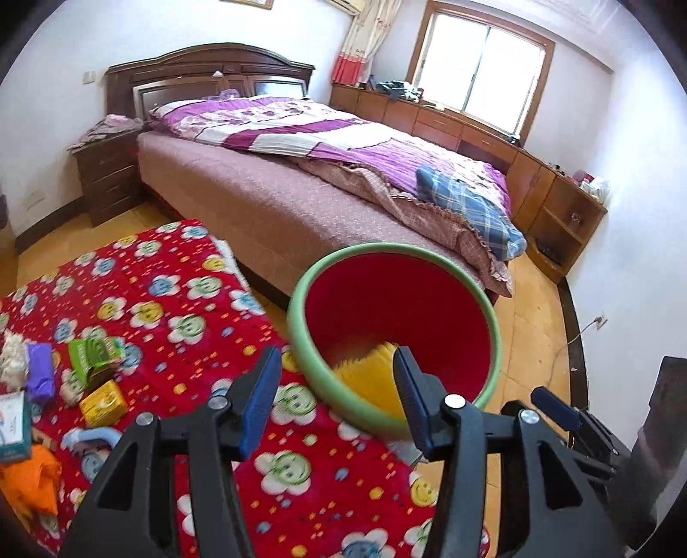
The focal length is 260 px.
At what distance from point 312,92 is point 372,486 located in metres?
3.26

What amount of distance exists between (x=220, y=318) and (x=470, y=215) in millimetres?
577

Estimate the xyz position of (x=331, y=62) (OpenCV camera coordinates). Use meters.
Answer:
(-0.110, -2.617, 2.305)

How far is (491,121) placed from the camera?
2258 mm

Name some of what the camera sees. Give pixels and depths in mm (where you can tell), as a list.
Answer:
- bed (301, 198): 700 mm
- green packet (92, 354)
- red flower-print mat (163, 309): 228 mm
- purple wrapper (41, 378)
- blurred yellow foam net (369, 378)
- nightstand (107, 176)

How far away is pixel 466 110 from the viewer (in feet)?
7.73

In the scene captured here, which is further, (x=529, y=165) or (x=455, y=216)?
(x=529, y=165)

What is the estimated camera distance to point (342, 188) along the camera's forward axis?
30.13 inches

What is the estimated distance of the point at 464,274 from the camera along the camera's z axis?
12.59 inches

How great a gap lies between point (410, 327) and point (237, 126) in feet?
4.16

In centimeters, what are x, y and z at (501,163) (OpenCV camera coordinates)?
(161.8, -121.5, 209.9)

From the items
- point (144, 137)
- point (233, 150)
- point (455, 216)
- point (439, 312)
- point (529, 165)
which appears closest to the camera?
point (439, 312)

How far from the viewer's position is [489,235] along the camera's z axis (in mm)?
538

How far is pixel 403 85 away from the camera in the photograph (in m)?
2.25

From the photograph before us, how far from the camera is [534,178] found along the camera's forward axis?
1.87 meters

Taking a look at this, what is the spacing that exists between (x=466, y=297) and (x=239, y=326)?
0.28 m

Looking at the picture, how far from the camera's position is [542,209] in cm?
180.4
